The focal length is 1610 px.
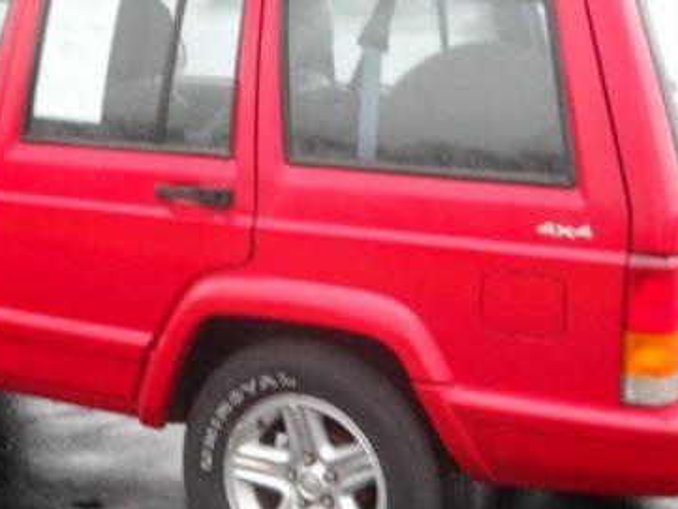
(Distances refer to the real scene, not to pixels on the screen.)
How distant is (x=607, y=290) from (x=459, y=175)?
48 cm

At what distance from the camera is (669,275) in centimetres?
376

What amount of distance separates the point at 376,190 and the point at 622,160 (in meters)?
0.64

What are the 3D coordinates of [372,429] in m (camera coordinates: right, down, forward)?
(0.08, 0.44, 4.14)

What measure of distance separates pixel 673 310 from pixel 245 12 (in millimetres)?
1402

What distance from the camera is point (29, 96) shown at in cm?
463

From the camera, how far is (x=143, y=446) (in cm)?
577

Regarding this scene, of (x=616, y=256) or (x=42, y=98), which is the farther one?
(x=42, y=98)

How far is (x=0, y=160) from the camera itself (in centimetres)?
463

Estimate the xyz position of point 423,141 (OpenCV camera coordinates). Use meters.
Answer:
(0.21, -0.29, 4.11)

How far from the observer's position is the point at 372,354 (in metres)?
4.23

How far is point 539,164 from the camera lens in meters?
3.93

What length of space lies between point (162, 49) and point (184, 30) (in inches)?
3.5

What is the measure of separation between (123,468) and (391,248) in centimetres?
189

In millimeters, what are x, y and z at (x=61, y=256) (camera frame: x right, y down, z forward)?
(-789, 6, 4529)

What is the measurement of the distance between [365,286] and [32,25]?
1353 mm

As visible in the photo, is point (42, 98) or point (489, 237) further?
point (42, 98)

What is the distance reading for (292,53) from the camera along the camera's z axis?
429cm

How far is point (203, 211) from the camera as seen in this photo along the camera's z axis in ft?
14.0

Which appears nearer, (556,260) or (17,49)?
(556,260)

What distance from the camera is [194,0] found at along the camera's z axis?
14.6ft
